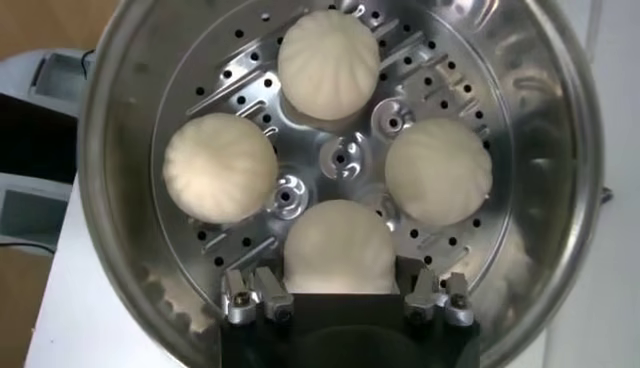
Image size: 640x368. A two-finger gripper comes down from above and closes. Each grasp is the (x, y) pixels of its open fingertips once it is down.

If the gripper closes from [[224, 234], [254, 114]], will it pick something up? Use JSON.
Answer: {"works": true}

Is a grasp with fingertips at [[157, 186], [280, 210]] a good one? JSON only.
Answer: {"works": false, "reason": "blocked"}

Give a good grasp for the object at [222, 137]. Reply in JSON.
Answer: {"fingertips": [[216, 231], [243, 111]]}

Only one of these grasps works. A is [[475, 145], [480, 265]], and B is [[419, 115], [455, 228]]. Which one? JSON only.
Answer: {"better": "B", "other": "slips"}

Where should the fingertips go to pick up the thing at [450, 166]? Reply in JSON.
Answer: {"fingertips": [[415, 115], [444, 232]]}

